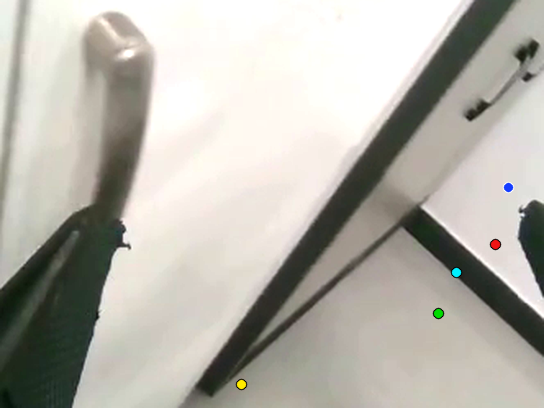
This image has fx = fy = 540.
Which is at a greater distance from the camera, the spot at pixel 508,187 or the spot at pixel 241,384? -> the spot at pixel 508,187
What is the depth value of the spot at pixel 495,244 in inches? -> about 45.0 in
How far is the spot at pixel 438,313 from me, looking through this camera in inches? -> about 46.6 in
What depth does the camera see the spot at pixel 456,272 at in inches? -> about 48.8 in
